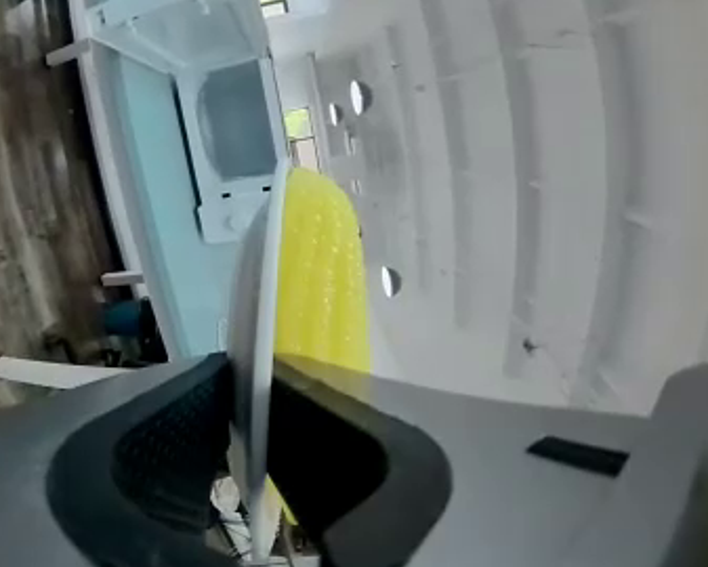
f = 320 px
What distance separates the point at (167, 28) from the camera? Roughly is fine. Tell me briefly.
Approximately 30 centimeters.
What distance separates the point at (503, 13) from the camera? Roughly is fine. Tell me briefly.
Approximately 289 centimeters.
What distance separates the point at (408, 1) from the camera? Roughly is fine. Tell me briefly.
Approximately 395 centimeters.
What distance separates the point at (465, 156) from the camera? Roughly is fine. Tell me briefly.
Approximately 458 centimeters.
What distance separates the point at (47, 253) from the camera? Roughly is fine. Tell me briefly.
Approximately 85 centimeters.
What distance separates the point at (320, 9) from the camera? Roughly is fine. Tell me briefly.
Approximately 430 centimeters.
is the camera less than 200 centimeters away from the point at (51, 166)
Yep.
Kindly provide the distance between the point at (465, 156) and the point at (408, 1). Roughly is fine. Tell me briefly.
roughly 261 centimeters
